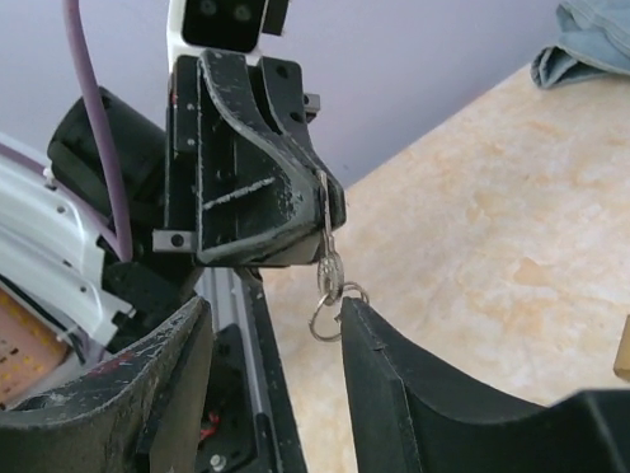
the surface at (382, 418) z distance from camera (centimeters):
9
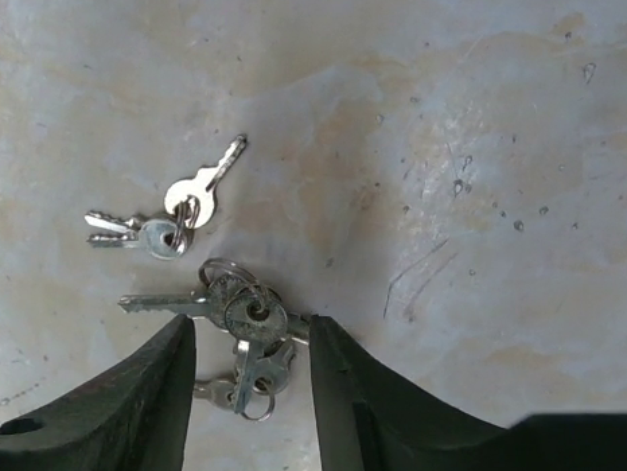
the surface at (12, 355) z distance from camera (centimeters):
17
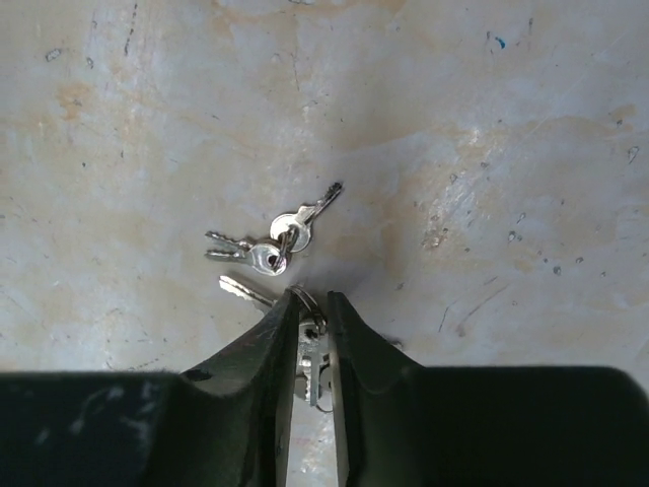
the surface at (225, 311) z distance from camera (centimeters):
16
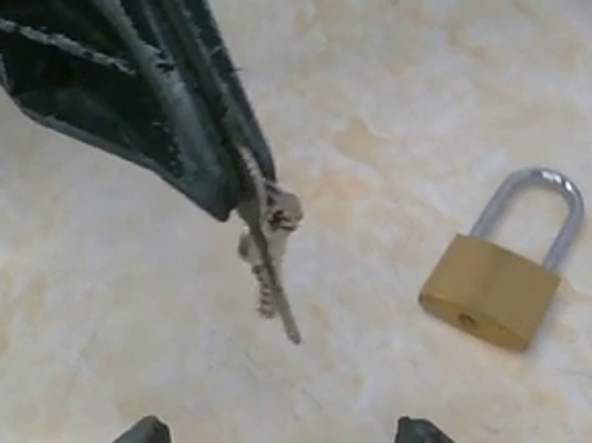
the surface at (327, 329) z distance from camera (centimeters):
39
